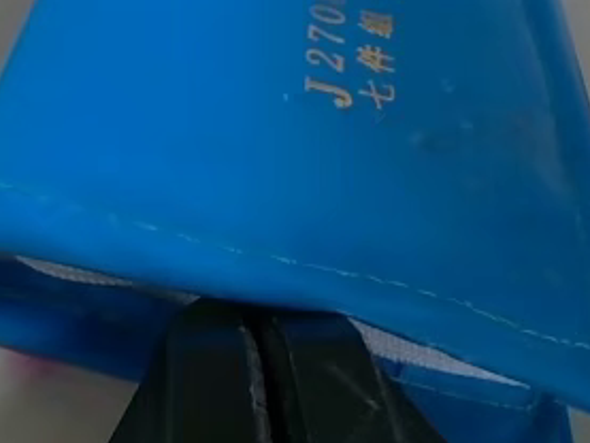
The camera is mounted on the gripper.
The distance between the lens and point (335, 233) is 95 mm.
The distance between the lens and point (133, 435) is 70 mm.
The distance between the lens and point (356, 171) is 103 mm.
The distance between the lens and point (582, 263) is 106 mm.
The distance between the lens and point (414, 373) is 105 mm.
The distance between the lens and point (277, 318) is 86 mm.
